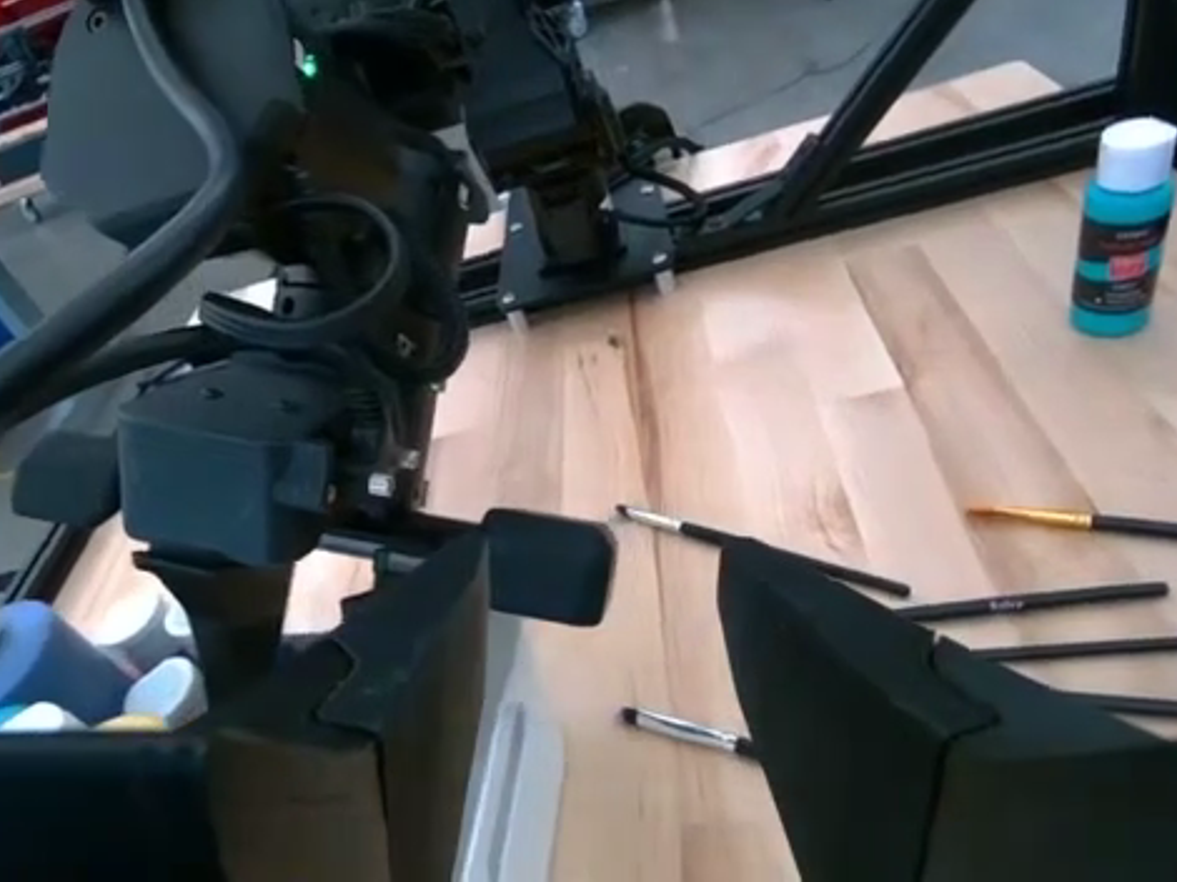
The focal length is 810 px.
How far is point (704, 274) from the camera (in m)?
0.550
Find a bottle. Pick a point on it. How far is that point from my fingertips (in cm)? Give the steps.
Where the fingertips would meet: at (610, 580), depth ≈ 11.0 cm
Bottle: at (1133, 184), depth ≈ 34.9 cm
Ahead = object depth − fingertip depth = 34.9 − 11.0 = 23.9 cm
Right of the fingertips ≈ 25.0 cm
Down from the fingertips ≈ -13.0 cm
Distance = √(ahead² + right² + down²) = √(23.9² + 25.0² + (-13.0)²) = 36.9 cm
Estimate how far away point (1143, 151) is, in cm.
34.1
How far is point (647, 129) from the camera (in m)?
0.671
